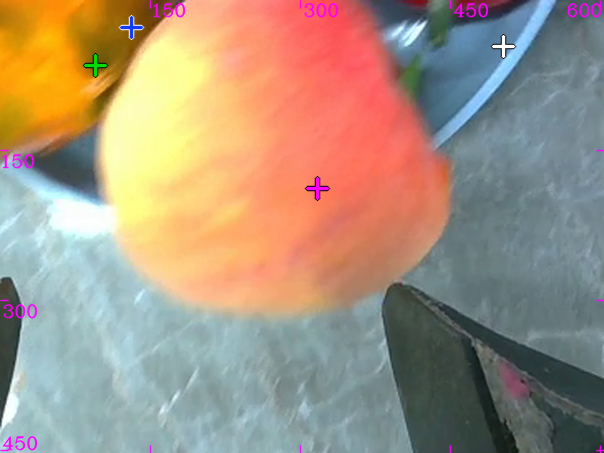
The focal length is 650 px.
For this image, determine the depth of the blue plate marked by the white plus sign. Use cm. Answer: 16.4
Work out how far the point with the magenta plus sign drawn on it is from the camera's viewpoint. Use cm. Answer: 11.7
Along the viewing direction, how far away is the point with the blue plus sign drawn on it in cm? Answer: 13.2
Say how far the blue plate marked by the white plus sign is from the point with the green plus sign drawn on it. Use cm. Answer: 9.8
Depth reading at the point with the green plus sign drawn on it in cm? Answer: 12.6
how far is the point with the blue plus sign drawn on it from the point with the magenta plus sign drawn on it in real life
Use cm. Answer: 5.4
